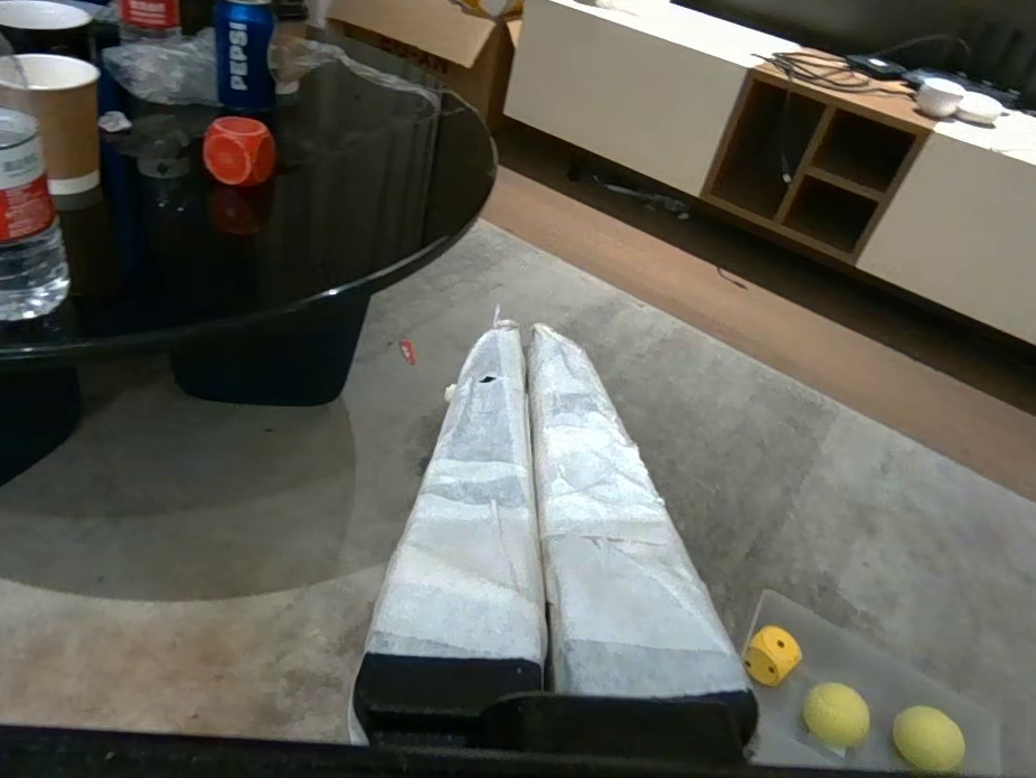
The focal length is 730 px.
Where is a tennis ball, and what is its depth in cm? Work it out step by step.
Location: (834, 712)
Edge pixels: (803, 715), (868, 715)
Size in pixels = 868 - 803 = 65 px
True size: about 6.8 cm
Depth = focal length * true size / size in pixels = 730 * 6.8 / 65 = 76.4 cm
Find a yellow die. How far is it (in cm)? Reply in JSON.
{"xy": [773, 650], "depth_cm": 84.7}
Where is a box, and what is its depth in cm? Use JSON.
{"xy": [395, 18], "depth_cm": 211.8}
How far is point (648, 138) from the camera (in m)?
1.797
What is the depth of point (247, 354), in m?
1.033
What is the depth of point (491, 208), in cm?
177.8
